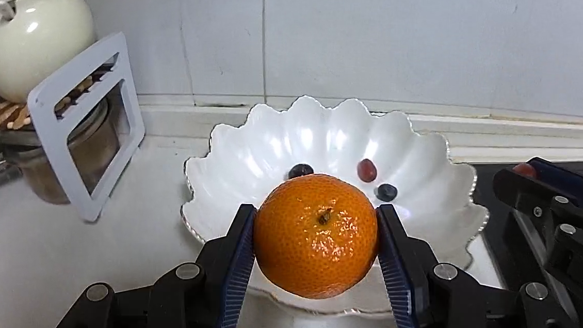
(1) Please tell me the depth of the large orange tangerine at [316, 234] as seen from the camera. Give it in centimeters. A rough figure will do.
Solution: Close to 9 cm.
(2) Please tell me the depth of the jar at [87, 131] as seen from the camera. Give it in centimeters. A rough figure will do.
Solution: Close to 29 cm.
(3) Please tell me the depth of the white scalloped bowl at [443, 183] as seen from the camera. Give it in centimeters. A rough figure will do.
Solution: Close to 33 cm.
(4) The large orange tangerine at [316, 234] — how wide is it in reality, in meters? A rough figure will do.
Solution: Something like 0.04 m.
